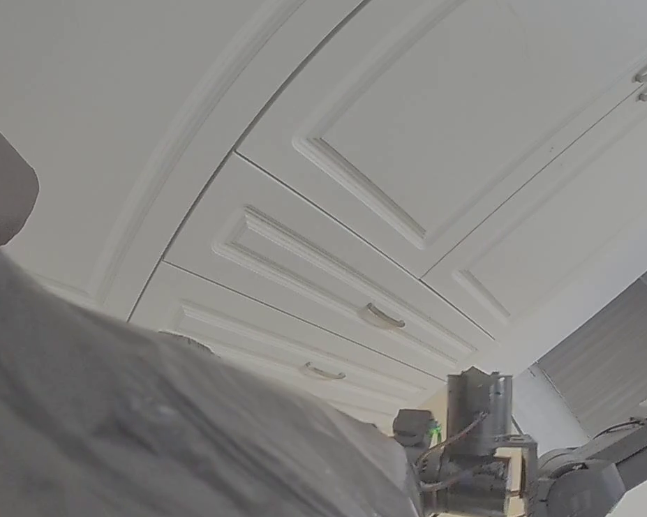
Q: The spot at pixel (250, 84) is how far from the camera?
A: 42.0 centimetres
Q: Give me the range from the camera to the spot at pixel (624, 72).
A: 47.9 centimetres
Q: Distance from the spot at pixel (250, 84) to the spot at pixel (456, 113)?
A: 27.3 centimetres
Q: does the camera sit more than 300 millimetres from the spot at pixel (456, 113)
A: Yes
